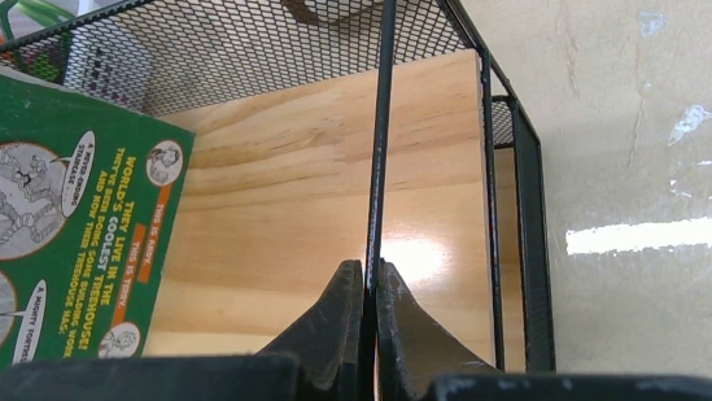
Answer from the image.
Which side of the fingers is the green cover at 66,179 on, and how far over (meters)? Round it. Left 0.12 meters
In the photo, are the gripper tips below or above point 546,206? Below
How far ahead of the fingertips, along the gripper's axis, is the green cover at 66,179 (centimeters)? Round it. 5 centimeters
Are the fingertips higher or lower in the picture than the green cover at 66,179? Lower
